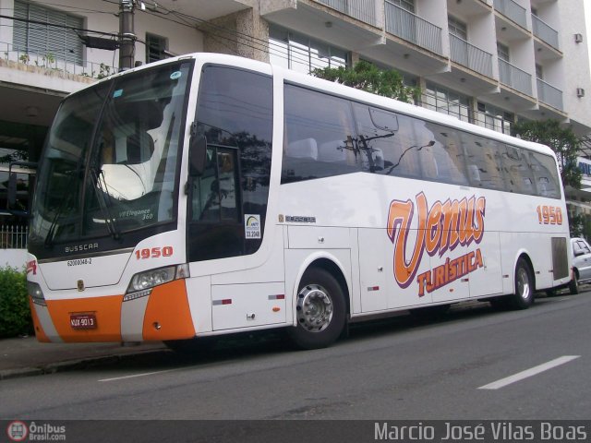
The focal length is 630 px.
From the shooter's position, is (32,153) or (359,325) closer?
(359,325)

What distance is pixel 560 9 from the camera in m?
37.4

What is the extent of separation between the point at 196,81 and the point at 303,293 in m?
3.22

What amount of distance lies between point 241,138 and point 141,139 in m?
1.27

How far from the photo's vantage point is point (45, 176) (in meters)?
8.55

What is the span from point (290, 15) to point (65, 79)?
7.41 metres

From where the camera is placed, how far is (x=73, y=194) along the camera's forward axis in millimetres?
8008

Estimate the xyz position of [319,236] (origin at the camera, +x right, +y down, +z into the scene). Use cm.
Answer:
(34, 22, 915)

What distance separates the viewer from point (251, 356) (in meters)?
8.87

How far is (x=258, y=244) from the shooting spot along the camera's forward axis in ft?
26.8

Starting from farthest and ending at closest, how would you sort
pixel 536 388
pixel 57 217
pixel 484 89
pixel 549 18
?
pixel 549 18, pixel 484 89, pixel 57 217, pixel 536 388

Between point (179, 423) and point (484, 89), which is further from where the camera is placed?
point (484, 89)

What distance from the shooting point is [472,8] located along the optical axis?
28.0m

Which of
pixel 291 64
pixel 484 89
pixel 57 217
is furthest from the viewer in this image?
pixel 484 89

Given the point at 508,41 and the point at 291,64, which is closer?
the point at 291,64

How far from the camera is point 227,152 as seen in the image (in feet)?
26.2

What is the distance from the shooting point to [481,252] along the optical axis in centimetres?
1305

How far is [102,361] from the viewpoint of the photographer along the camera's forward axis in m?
9.09

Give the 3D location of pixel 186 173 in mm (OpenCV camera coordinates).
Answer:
(-1282, -568, 7383)

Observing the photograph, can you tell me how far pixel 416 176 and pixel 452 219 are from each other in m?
1.41

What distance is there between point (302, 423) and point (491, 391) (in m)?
1.98

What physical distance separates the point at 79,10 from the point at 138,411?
12.5 m

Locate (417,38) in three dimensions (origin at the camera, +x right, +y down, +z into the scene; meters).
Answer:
(4.65, -6.96, 23.94)
